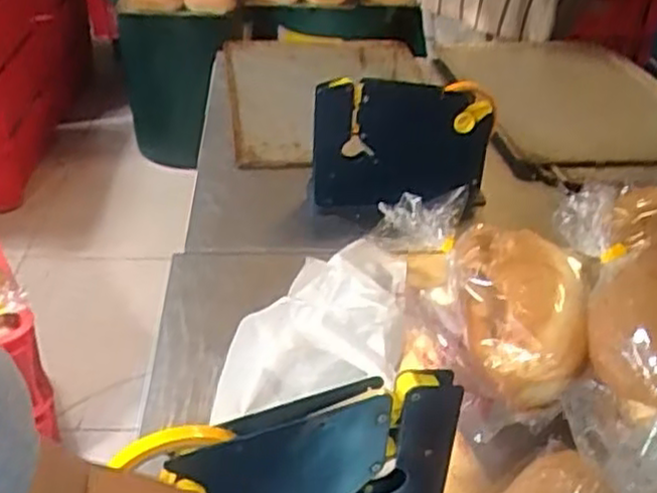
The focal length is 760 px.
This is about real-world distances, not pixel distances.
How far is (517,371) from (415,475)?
0.136m

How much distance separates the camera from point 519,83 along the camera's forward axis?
1.224 m

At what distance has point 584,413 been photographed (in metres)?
0.567

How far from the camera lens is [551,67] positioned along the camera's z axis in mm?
1239

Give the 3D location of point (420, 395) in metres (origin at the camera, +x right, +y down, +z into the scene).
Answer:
(0.058, 0.094, 0.475)

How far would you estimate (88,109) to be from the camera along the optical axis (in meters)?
2.505

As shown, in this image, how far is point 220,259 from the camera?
803 millimetres

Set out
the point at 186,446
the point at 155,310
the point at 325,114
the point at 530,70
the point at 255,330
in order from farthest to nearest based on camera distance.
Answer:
1. the point at 155,310
2. the point at 530,70
3. the point at 325,114
4. the point at 255,330
5. the point at 186,446

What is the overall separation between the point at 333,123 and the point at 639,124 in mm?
480

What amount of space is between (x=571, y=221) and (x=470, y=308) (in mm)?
135

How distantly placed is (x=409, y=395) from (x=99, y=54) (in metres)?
2.296

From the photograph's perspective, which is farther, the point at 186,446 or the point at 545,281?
the point at 545,281

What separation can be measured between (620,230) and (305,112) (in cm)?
69.9

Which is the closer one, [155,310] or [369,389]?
[369,389]

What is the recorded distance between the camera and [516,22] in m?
1.386

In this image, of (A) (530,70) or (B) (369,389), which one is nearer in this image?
(B) (369,389)

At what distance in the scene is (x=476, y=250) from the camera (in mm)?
699

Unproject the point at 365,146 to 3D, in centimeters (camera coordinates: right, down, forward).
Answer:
(4.4, -11.7, 88.5)

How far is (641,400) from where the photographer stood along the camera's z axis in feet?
1.803

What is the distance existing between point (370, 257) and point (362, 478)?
315 millimetres

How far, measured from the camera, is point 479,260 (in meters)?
0.703

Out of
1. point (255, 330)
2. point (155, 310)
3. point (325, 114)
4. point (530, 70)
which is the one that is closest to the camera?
point (255, 330)

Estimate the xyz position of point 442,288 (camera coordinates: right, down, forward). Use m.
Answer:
(0.114, 0.042, 0.754)
